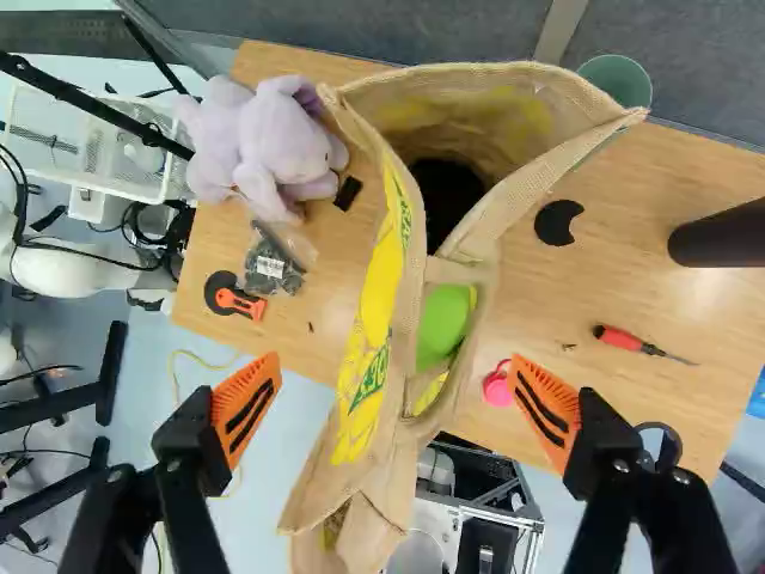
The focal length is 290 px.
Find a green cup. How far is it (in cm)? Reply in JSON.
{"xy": [617, 74], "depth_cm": 32.3}
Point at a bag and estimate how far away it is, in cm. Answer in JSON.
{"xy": [521, 122], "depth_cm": 25.3}
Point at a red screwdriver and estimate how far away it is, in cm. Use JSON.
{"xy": [612, 335], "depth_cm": 45.6}
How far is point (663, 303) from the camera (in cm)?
46.8
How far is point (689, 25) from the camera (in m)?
0.311
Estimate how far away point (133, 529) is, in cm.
6.8
